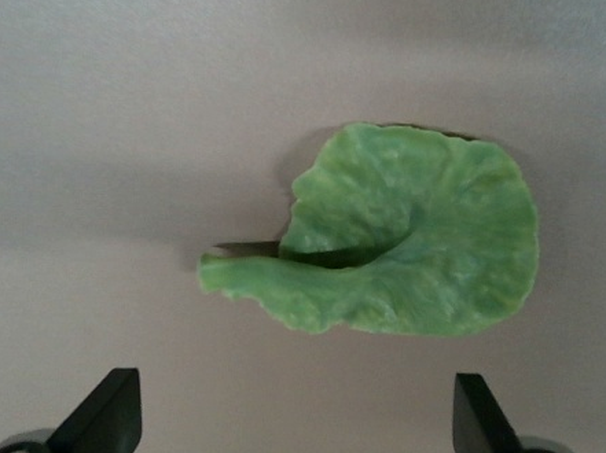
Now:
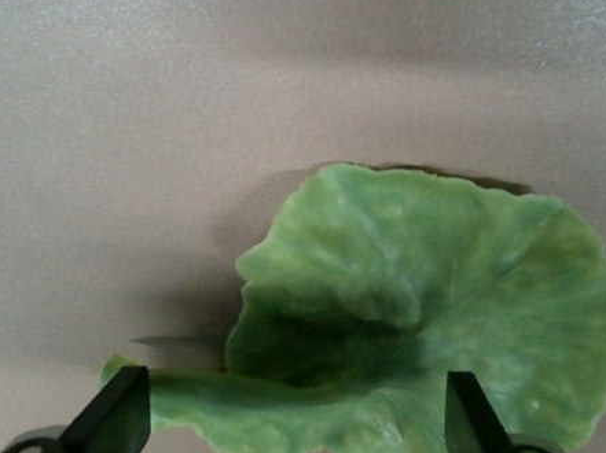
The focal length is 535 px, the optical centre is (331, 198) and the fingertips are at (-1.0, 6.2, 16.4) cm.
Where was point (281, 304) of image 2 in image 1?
[318, 213]
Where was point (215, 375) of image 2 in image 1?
[274, 261]
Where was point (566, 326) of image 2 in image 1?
[504, 233]
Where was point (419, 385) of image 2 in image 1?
[408, 274]
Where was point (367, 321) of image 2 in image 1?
[375, 227]
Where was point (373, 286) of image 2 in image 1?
[378, 203]
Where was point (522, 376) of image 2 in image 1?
[477, 270]
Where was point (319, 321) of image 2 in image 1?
[343, 226]
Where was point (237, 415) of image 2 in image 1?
[287, 289]
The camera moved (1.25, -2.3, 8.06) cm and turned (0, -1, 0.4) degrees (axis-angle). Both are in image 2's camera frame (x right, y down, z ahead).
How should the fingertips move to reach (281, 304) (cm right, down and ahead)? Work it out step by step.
In image 1: (318, 213)
Lens distortion: small
Without the rotation = (318, 213) rotated by (0, 1, -0.4) degrees = (327, 213)
Shift in y = 213 − 304 = -91 px
Pixels from centre = 213 − 198 = 15 px
Depth = (focal length × move down − pixels from centre × move ahead) / shift = (535 × (-2.3) − 15 × 8.06) / (-91) = (-1230.5 − 120.9) / (-91) = -1351.4 / (-91) = 14.9 cm
Right of the camera = (x − centre x) × depth / focal length = (281 − 331) × 14.9 / 535 = -1.4 cm
Down from the camera = (y − centre y) × depth / focal length = (304 − 198) × 14.9 / 535 = 3.0 cm
From the fingertips = (right, down, depth) − fingertips = (-1.4, 3.0, 14.9) − (-1.0, 6.2, 16.4) = (-0.4, -3.2, -1.5) cm
Between the fingers? no
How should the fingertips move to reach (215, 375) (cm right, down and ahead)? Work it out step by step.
In image 1: (274, 261)
Lens distortion: small
Without the rotation = (274, 261) rotated by (0, 1, -0.4) degrees = (284, 261)
Shift in y = 261 − 375 = -114 px
Pixels from centre = 261 − 198 = 63 px
Depth = (focal length × move down − pixels from centre × move ahead) / shift = (535 × (-2.3) − 63 × 8.06) / (-114) = (-1230.5 − 507.78) / (-114) = -1738.28 / (-114) = 15.2 cm
Right of the camera = (x − centre x) × depth / focal length = (215 − 331) × 15.2 / 535 = -3.3 cm
Down from the camera = (y − centre y) × depth / focal length = (375 − 198) × 15.2 / 535 = 5.0 cm
From the fingertips = (right, down, depth) − fingertips = (-3.3, 5.0, 15.2) − (-1.0, 6.2, 16.4) = (-2.3, -1.2, -1.2) cm
Between the fingers? maybe
